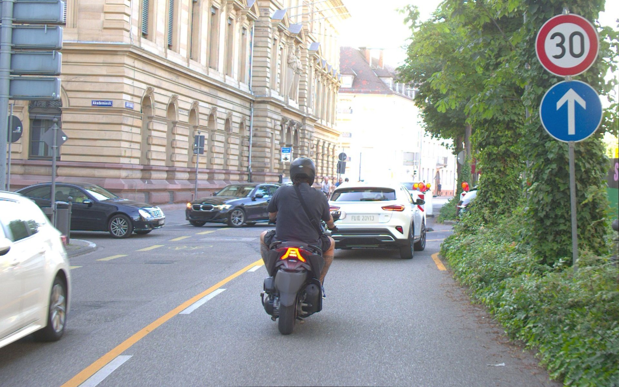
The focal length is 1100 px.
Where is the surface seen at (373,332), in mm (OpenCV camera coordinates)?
(645, 1387, 10781)

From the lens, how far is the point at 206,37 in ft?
157

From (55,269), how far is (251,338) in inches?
75.8

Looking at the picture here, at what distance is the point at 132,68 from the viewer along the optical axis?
37.4m

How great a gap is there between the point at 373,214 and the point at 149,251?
5.53 metres

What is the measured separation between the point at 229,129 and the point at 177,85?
9.34 m

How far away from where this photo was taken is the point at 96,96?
1477 inches

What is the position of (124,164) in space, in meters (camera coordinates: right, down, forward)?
(-6.18, -0.83, 37.41)

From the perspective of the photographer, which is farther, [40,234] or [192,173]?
[192,173]

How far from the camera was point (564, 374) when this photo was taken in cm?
808

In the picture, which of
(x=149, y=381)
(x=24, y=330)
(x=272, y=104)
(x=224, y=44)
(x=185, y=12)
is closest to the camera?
(x=149, y=381)

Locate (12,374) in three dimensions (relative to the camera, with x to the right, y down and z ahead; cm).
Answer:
(-230, 143, 861)

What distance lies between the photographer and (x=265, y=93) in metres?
58.5

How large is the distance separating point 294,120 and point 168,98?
24.1m

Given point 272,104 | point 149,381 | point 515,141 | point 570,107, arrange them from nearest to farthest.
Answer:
point 149,381 < point 570,107 < point 515,141 < point 272,104

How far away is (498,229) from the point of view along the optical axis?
64.3ft

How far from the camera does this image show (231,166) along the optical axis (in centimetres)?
5273

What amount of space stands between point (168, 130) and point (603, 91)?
1273 inches

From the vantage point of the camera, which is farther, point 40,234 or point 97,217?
point 97,217

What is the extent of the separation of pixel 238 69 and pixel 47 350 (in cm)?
4521

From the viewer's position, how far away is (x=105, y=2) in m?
37.6

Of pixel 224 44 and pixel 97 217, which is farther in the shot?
pixel 224 44

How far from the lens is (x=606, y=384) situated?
713 centimetres
